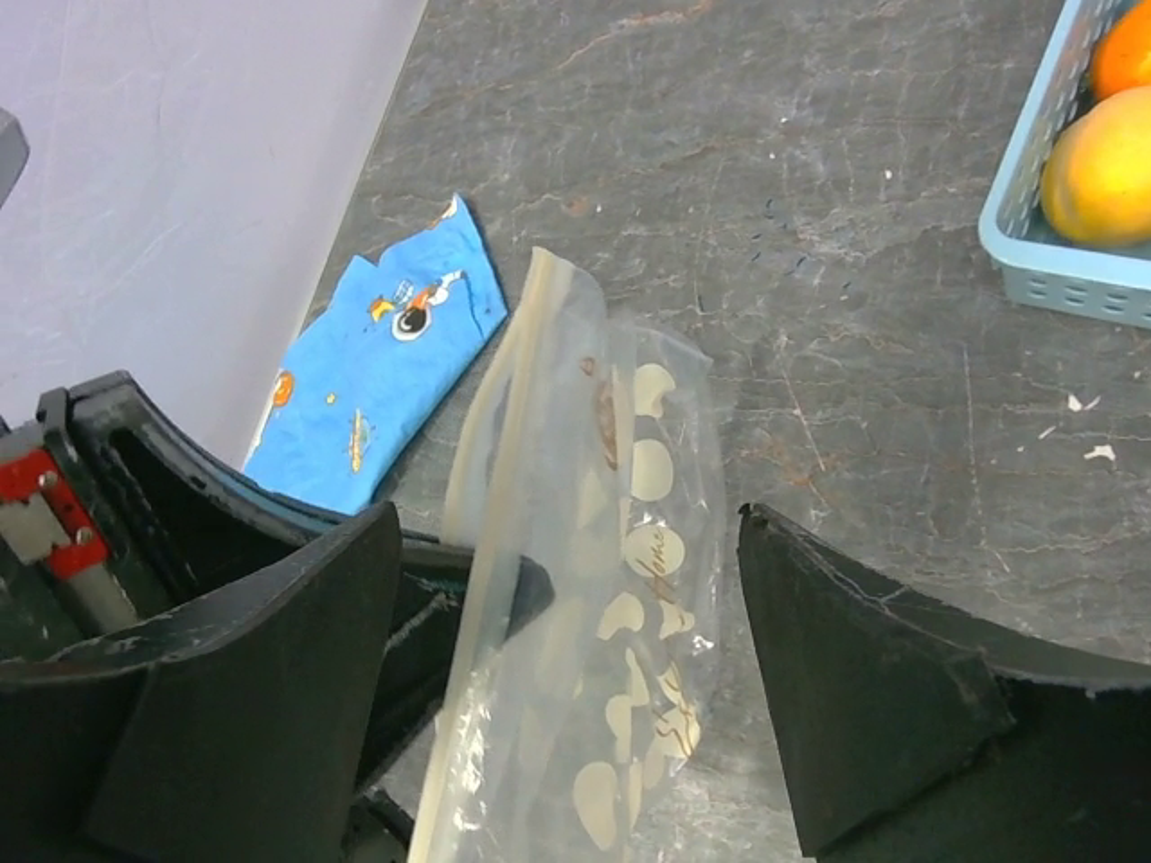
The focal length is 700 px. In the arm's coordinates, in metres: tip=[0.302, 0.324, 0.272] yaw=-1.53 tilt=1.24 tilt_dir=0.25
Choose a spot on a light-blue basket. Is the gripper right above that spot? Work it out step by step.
Light-blue basket: at (1049, 274)
Where the gripper would land: (835, 587)
Error right in the picture ≈ 0.110 m
Error up in the picture ≈ 0.109 m
Picture right, in the arm's axes = (cos(yaw), sin(yaw)) = (cos(-1.53), sin(-1.53)) = (0.041, -0.999)
Picture up, in the arm's axes = (-sin(yaw), cos(yaw)) = (0.999, 0.041)
Move = error right · picture right + error up · picture up = 0.110 · (0.041, -0.999) + 0.109 · (0.999, 0.041) = (0.113, -0.105) m
New position = tip + move = (0.302, 0.324) + (0.113, -0.105) = (0.415, 0.219) m
Length of the move = √(0.113² + (-0.105)²) = 0.154 m
Lined up (within 0.02 m)? 0.154 ≥ 0.02, so no
